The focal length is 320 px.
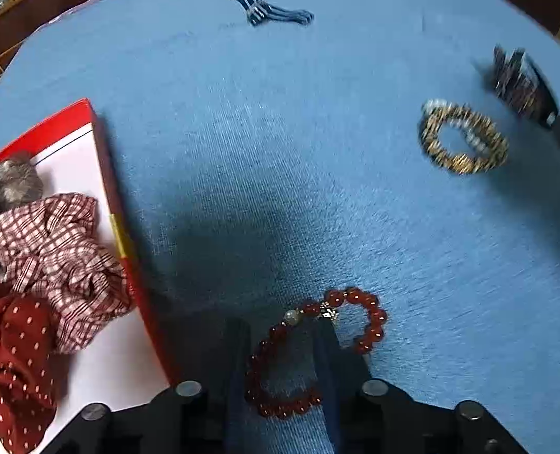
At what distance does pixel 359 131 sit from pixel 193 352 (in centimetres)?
16.4

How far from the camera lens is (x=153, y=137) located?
0.204 metres

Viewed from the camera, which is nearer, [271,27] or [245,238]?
[245,238]

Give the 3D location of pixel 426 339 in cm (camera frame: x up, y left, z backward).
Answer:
(-5.3, -7.1, -13.5)

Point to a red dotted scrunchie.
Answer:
(0, 339)

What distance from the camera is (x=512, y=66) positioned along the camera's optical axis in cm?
19.4

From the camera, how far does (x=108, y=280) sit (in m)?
0.123

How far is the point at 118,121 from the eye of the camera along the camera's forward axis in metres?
0.216

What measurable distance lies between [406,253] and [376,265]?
0.018m

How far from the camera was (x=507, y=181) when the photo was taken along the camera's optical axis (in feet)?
0.585

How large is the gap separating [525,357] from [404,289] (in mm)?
85

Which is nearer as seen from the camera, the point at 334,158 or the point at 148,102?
the point at 334,158

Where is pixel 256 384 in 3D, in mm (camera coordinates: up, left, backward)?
(-70, 11, -129)

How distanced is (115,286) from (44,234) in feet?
0.167

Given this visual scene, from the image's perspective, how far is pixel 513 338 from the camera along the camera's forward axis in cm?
13.0

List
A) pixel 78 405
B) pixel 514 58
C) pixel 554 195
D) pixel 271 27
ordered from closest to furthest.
pixel 78 405 → pixel 554 195 → pixel 514 58 → pixel 271 27

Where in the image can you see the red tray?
[106, 168]

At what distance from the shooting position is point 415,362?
13.0cm

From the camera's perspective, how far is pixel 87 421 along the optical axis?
0.058m

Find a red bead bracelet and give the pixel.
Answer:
(353, 308)
